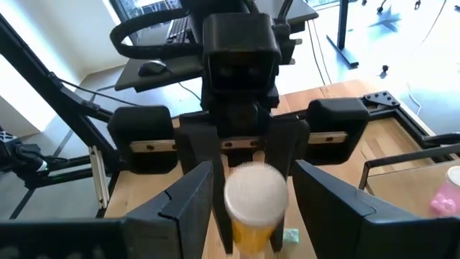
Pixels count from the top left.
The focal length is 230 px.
Q: To tow the pink bottle seen at column 444, row 203 further from the centre of the photo, which side of it should the rope be tied to, left or right?
A: right
Q: In a depth map coloured red for near and blue for far, would the white cap seen at column 256, row 194 be bluer than the pink bottle seen at column 444, row 203?
A: no
Q: If the camera photo were rotated 360 degrees, which side of the white cap seen at column 256, row 194 would the pink bottle seen at column 444, row 203 appear on: left or right?
A: right
Q: Is it correct to say that the white cap seen at column 256, row 194 sits farther from the camera than the pink bottle seen at column 444, row 203?
A: no
